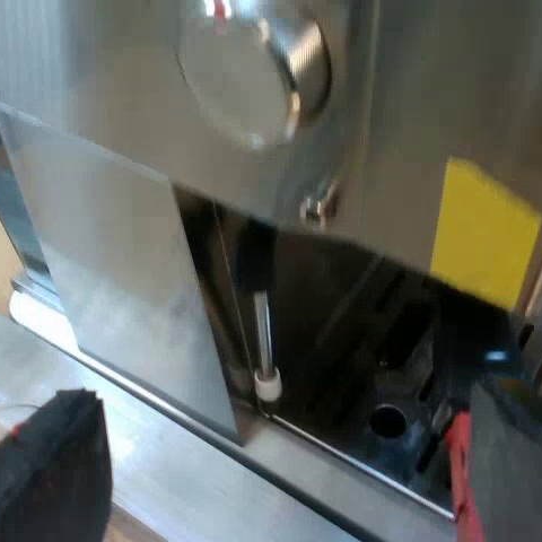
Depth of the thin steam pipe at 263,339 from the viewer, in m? It's roughly 0.302m from the lens.
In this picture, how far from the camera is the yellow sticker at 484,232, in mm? Roughly 178mm.
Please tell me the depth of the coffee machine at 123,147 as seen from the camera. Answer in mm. The depth is 239mm.
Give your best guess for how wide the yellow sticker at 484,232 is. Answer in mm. Just about 25mm.
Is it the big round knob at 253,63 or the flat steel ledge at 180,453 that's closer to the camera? the big round knob
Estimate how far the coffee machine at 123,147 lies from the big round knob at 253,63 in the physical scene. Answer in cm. Somewhere around 8.8cm.
